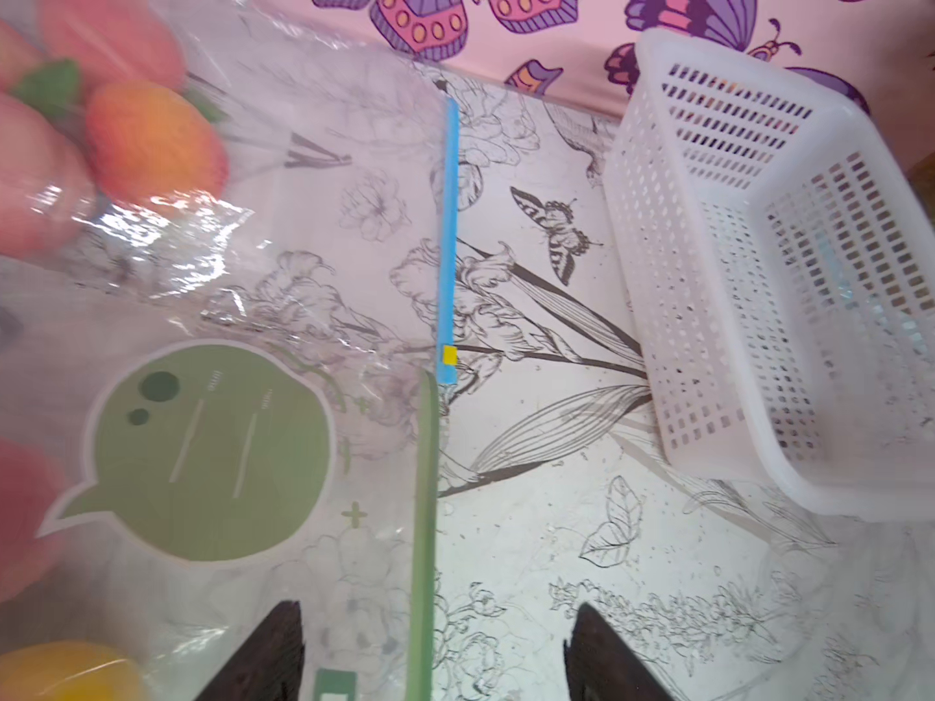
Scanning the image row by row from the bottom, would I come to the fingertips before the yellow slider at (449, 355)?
Yes

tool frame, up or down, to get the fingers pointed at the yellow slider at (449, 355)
Down

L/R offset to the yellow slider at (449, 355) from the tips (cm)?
Right by 0.7 cm

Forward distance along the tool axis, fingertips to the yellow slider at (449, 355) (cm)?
21.8 cm

